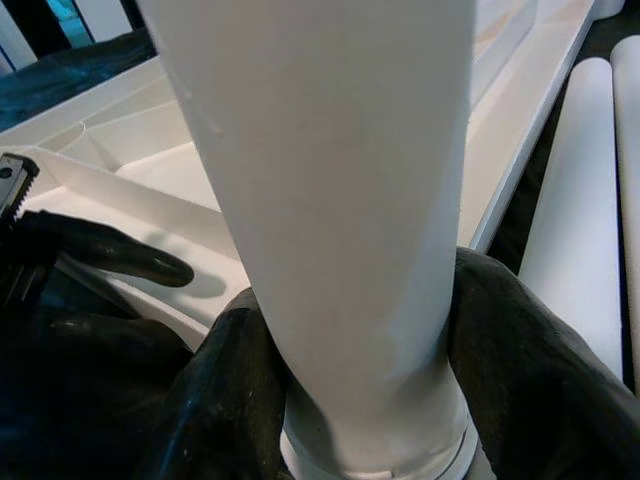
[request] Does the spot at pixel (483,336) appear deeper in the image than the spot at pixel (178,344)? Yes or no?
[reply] No
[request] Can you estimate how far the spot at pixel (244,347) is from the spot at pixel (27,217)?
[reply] 15.3 cm
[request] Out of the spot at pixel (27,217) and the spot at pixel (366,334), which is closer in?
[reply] The spot at pixel (366,334)
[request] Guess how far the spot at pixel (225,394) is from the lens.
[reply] 5.9 cm
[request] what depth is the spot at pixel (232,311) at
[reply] 7.3 cm
